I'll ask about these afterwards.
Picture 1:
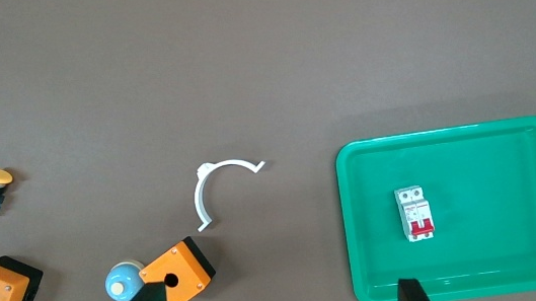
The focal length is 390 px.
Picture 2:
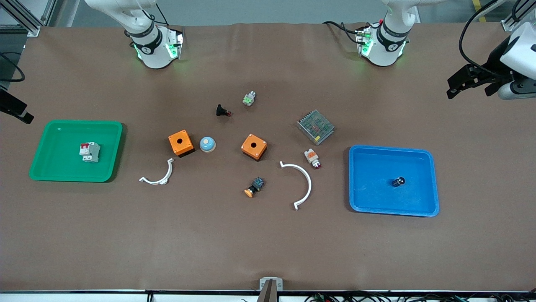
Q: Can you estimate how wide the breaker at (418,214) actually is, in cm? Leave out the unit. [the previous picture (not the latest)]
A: 4.1
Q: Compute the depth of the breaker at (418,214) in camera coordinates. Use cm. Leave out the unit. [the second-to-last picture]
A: 55.6
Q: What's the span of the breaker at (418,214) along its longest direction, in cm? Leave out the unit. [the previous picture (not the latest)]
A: 7.5
